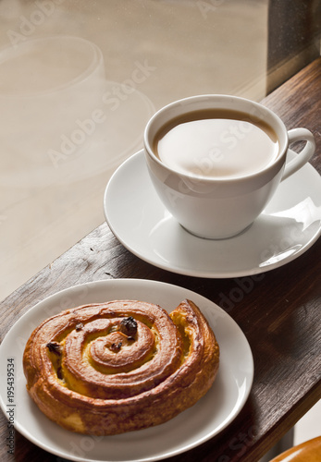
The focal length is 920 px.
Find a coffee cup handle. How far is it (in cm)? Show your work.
Pixel: (302, 153)
Edges: (282, 180), (306, 129)
Size in pixels = √((306 - 282)² + (180 - 129)²) = 56 px
True size ≈ 4.0 cm
Distance from the camera = focal length × true size / size in pixels = 920 × 4.0 / 56 = 65.7 cm
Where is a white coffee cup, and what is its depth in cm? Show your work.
Pixel: (222, 192)
Edges: (159, 194), (313, 140)
Size in pixels = √((313 - 159)² + (194 - 140)²) = 163 px
True size ≈ 10.8 cm
Distance from the camera = focal length × true size / size in pixels = 920 × 10.8 / 163 = 61.0 cm
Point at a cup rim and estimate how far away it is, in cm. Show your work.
Pixel: (219, 180)
Edges: (143, 134), (286, 149)
Size in pixels = √((286 - 143)² + (149 - 134)²) = 144 px
True size ≈ 9.4 cm
Distance from the camera = focal length × true size / size in pixels = 920 × 9.4 / 144 = 60.1 cm
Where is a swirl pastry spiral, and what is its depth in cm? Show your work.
Pixel: (119, 365)
Edges: (27, 378), (217, 352)
Size in pixels = √((217 - 27)² + (378 - 352)²) = 192 px
True size ≈ 11.2 cm
Distance from the camera = focal length × true size / size in pixels = 920 × 11.2 / 192 = 53.7 cm
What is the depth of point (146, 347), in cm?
54.2
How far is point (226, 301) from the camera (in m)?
0.610
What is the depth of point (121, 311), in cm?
56.4
